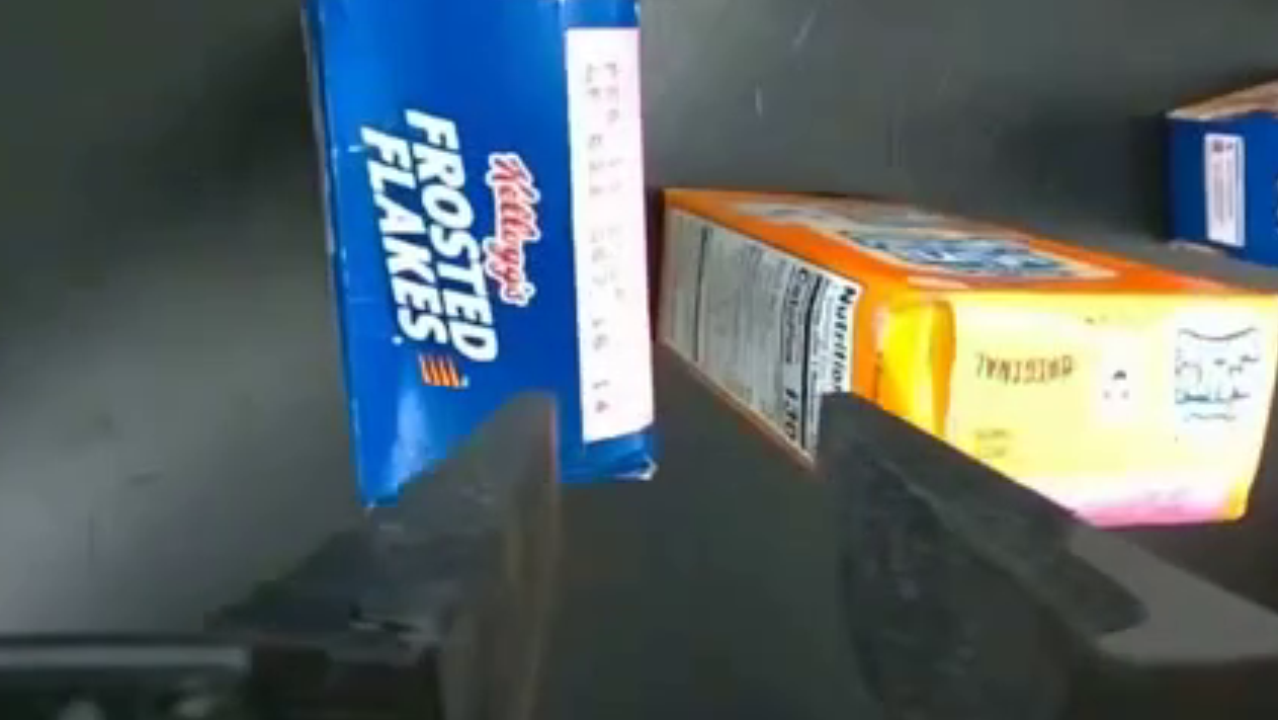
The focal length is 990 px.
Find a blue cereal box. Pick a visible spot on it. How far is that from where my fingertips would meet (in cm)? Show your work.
Where the fingertips would meet: at (692, 433), depth ~ 11.0 cm
Blue cereal box: at (475, 34), depth ~ 11.1 cm
Ahead = object depth - fingertip depth = 11.1 - 11.0 = 0.1 cm
Right of the fingertips ~ -2.4 cm
Down from the fingertips ~ -4.5 cm
Total distance = sqrt(ahead**2 + right**2 + down**2) = sqrt(0.1**2 + (-2.4)**2 + (-4.5)**2) = 5.1 cm
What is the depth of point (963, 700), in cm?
7.2
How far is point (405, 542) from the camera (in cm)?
7.0
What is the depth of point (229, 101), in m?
0.222
